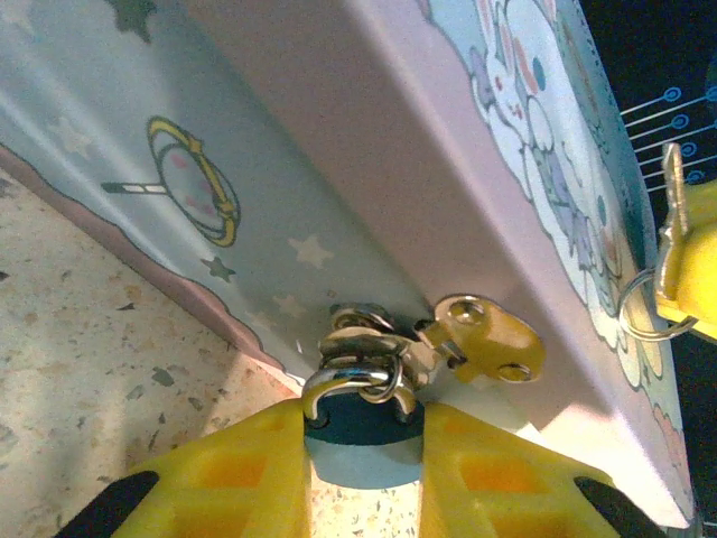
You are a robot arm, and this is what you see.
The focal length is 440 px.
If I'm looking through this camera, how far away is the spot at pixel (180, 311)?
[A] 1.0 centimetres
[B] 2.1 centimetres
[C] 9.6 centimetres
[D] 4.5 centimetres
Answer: C
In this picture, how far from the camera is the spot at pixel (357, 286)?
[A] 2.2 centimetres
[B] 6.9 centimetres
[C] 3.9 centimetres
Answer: B
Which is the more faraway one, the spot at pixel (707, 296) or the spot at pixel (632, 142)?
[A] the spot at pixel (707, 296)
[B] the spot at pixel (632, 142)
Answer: B
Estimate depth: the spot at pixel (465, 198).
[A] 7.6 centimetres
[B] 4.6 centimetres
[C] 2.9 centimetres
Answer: B
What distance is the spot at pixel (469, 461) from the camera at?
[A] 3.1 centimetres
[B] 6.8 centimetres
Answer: B
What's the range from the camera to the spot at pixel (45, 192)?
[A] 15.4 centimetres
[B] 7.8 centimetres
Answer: B
